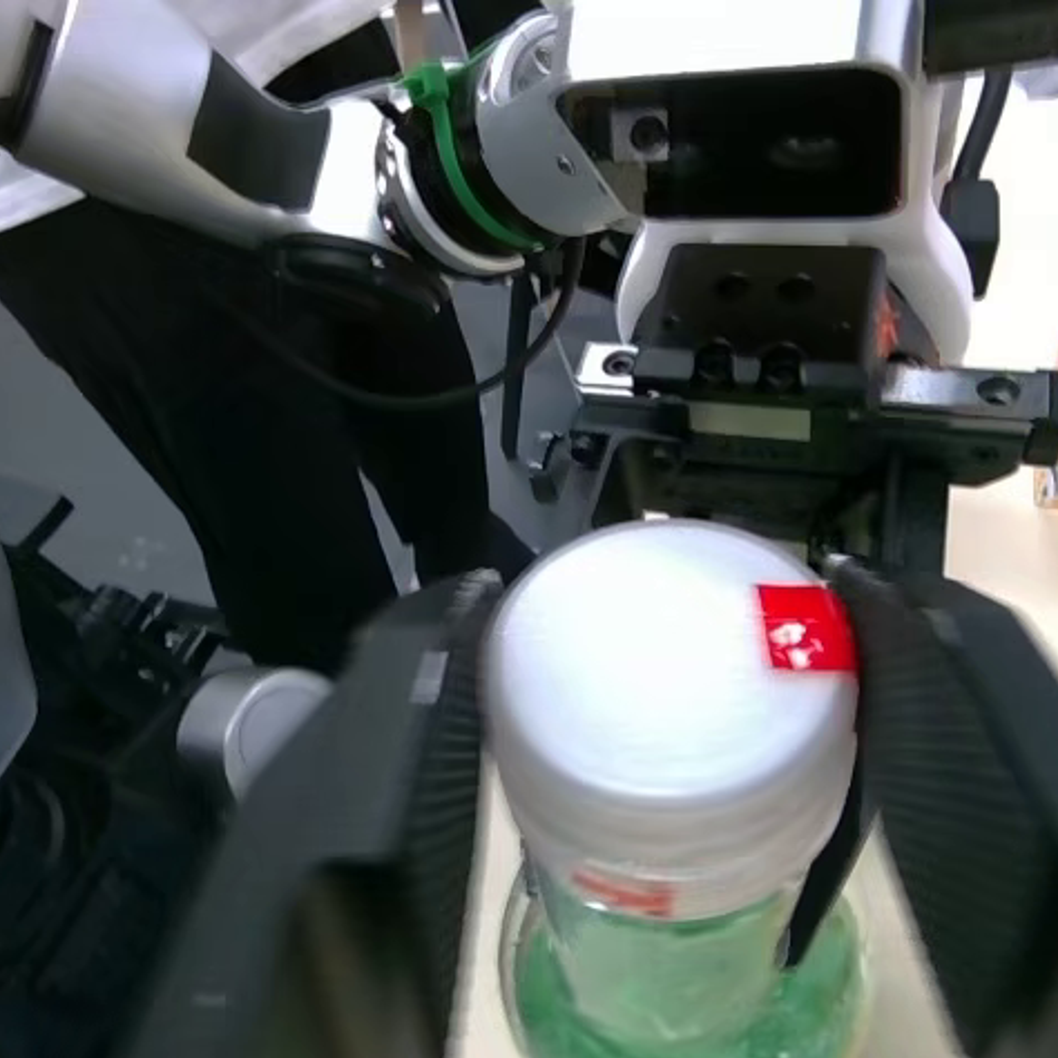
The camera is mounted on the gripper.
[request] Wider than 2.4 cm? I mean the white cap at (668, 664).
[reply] yep
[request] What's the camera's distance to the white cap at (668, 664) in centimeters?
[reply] ~8.6 cm
